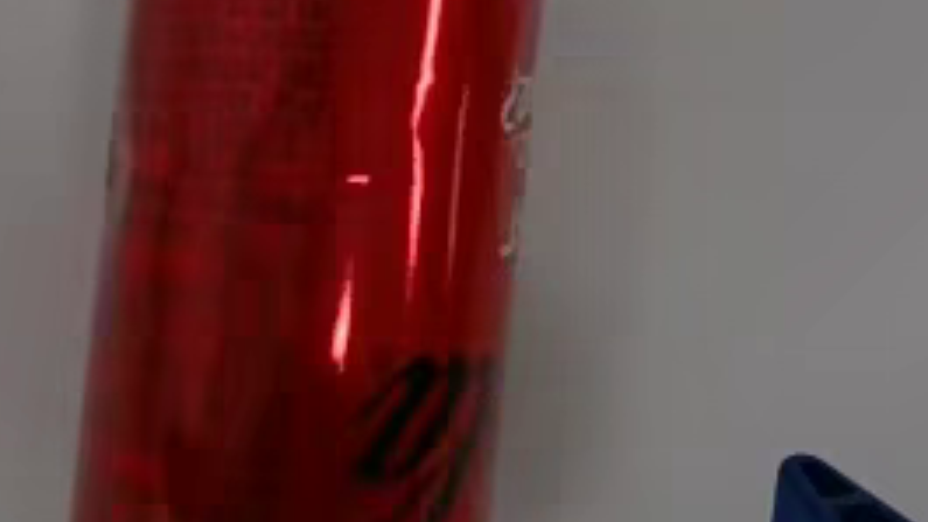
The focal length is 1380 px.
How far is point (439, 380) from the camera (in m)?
0.16
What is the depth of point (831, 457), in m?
0.20
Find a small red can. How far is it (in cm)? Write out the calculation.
Pixel: (320, 289)
Opposite edges: (99, 267), (507, 313)
Size in pixels = sqrt((507 - 99)**2 + (313 - 267)**2) = 411 px
Physical size ~ 4.9 cm
Depth = focal length * physical size / size in pixels = 1380 * 4.9 / 411 = 16.5 cm
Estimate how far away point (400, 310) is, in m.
0.15
